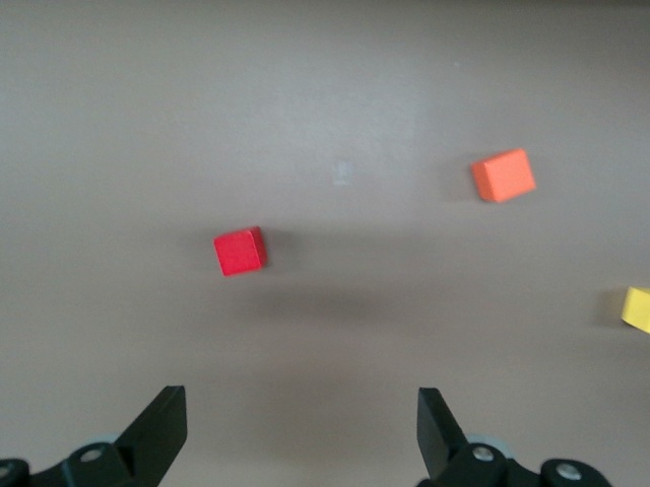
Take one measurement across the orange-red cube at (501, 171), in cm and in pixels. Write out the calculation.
Actual span ≈ 5.4 cm
Edges: (496, 155), (510, 197)
Span in pixels = √((510 − 496)² + (197 − 155)²) = 44 px
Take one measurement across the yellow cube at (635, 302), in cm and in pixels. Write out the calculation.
Actual span ≈ 5.2 cm
Edges: (635, 288), (635, 327)
Span in pixels = 327 − 288 = 39 px
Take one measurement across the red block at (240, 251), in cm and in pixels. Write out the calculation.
Actual span ≈ 5.0 cm
Edges: (236, 231), (245, 271)
Span in pixels = √((245 − 236)² + (271 − 231)²) = 41 px
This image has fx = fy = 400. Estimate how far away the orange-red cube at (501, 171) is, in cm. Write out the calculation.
Distance = focal length × actual span / span in pixels = 400 × 5.4 / 44 = 49.1 cm
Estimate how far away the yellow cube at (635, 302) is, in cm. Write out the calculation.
Distance = focal length × actual span / span in pixels = 400 × 5.2 / 39 = 53.3 cm
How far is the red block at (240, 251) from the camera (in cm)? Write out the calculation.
Distance = focal length × actual span / span in pixels = 400 × 5.0 / 41 = 48.8 cm
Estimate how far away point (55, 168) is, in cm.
51.0
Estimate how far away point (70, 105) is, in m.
0.495
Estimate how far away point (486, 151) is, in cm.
50.8
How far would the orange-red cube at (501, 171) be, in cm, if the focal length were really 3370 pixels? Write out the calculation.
Distance = focal length × actual span / span in pixels = 3370 × 5.4 / 44 = 413.6 cm
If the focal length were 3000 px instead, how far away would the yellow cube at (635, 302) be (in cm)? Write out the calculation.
Distance = focal length × actual span / span in pixels = 3000 × 5.2 / 39 = 400.0 cm
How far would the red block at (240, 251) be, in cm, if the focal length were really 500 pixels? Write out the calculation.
Distance = focal length × actual span / span in pixels = 500 × 5.0 / 41 = 61.0 cm
